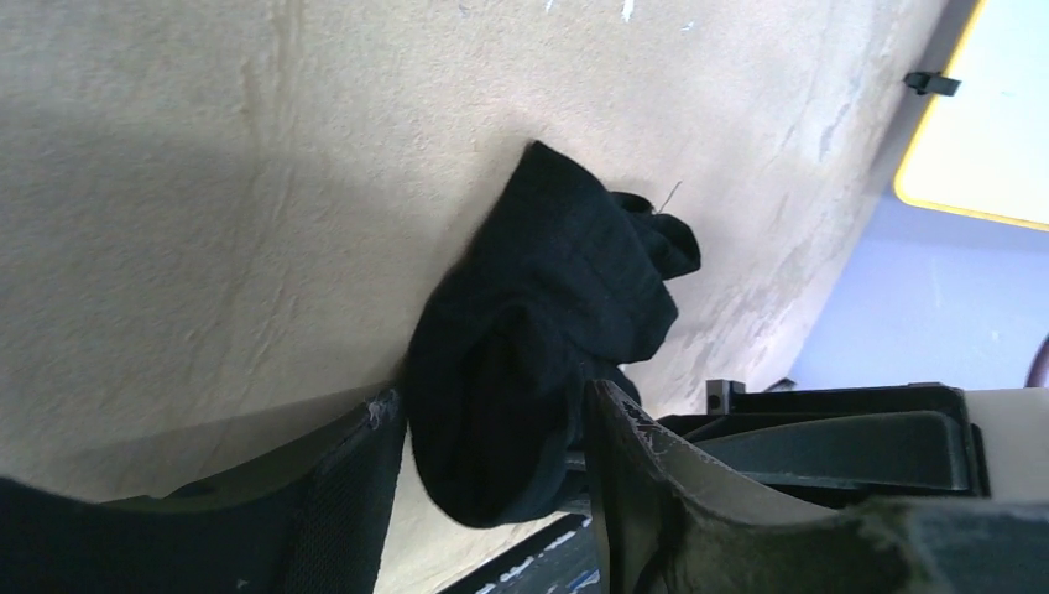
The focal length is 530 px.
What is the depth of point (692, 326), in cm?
31.7
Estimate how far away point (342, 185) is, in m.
0.108
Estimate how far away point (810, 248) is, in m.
0.469
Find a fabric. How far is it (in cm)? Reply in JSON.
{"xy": [552, 308], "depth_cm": 15.5}
